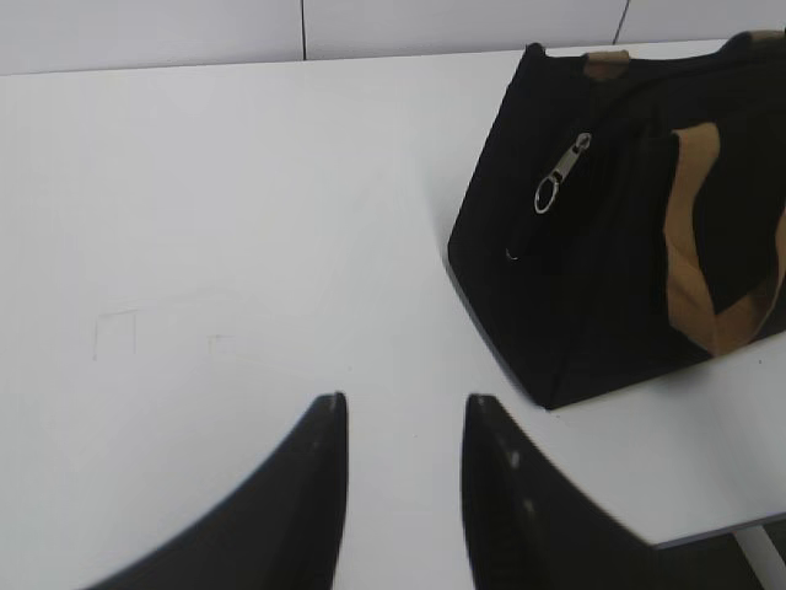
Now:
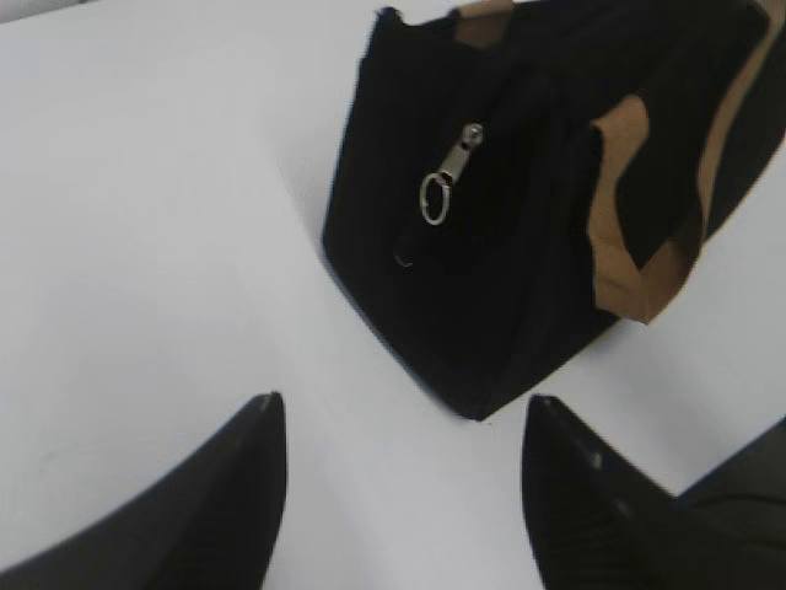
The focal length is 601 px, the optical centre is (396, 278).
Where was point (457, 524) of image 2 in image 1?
hidden
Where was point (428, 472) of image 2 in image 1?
hidden
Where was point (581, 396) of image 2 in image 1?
[646, 417]
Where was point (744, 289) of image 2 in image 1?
out of view
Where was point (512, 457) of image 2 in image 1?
[571, 445]
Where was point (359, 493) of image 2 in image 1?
[433, 431]
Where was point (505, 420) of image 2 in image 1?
[572, 417]
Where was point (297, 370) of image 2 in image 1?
[408, 333]
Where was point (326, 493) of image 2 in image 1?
[407, 423]
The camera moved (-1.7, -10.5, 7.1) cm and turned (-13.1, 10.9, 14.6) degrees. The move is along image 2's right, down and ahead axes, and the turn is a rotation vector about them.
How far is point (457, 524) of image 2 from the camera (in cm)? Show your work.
Same point in image 1: hidden, so can't triangulate
Estimated depth ≈ 31.7 cm
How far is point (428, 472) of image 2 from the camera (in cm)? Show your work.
Same point in image 1: hidden, so can't triangulate
Estimated depth ≈ 32.9 cm
